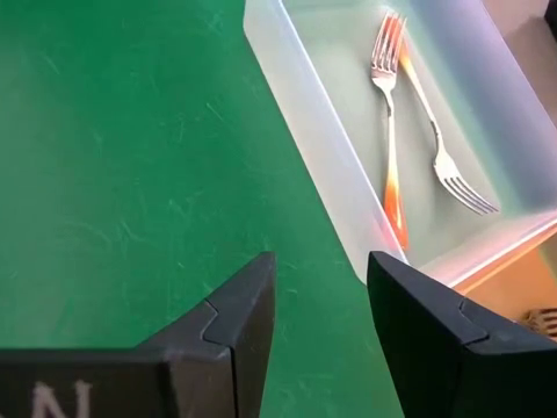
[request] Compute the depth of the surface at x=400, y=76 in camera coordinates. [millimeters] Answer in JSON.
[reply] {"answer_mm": 338}
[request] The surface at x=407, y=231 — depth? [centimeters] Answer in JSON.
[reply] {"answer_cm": 29.0}
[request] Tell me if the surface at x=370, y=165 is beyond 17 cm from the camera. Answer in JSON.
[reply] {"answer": true}
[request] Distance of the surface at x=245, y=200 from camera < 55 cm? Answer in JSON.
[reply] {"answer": true}
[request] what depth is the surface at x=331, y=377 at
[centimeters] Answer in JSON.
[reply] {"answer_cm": 23.7}
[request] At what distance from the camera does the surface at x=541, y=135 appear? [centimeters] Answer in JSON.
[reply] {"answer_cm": 28.6}
